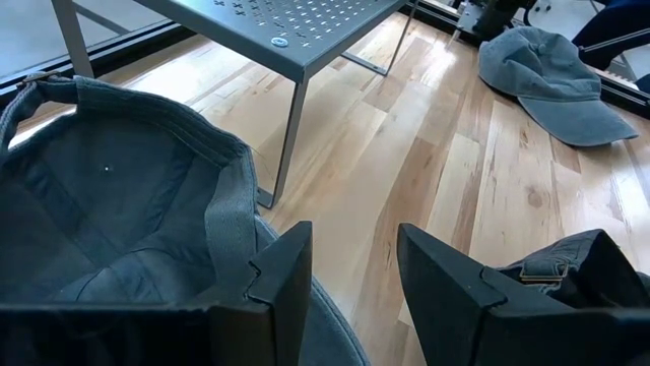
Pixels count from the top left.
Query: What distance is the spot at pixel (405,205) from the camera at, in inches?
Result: 13.1in.
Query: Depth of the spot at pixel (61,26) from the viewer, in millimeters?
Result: 263mm.
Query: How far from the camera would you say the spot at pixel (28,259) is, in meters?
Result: 0.195m.
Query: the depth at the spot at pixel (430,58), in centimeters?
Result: 58.6cm.
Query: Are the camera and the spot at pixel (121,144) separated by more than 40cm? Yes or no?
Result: No.
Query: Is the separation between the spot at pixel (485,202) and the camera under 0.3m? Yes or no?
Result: No.
